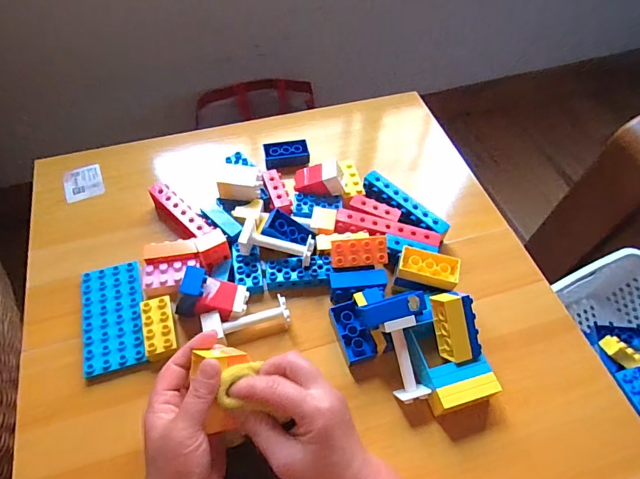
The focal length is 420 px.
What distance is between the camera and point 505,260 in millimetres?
520

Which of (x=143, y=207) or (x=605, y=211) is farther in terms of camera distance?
(x=605, y=211)

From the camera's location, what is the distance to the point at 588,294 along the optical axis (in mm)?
711

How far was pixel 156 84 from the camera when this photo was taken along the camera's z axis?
3.933 feet

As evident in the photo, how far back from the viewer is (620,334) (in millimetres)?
660

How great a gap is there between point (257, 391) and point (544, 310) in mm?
352

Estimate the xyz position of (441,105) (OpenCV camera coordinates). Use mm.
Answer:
(481, -530, 1674)

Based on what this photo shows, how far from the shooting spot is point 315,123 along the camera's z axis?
0.662 metres

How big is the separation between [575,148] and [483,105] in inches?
14.55

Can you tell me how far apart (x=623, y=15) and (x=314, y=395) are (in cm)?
202.4

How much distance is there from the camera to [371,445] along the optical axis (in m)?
0.396

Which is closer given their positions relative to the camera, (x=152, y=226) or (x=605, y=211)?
(x=152, y=226)

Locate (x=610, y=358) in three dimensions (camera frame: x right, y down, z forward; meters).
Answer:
(0.432, 0.177, 0.621)

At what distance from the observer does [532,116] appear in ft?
5.124

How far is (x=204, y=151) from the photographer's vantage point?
2.069 feet

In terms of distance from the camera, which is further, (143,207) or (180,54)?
(180,54)

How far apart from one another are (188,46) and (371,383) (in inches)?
46.88

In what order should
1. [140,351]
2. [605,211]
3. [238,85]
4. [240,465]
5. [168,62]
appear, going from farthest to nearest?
[168,62], [238,85], [605,211], [140,351], [240,465]

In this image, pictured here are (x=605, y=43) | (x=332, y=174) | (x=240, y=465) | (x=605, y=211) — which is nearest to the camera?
(x=240, y=465)

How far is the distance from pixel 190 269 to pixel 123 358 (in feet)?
0.380

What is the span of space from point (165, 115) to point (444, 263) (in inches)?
40.63

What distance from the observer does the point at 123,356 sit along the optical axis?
0.429 metres

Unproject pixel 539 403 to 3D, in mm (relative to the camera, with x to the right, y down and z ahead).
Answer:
(227, 171, 430)
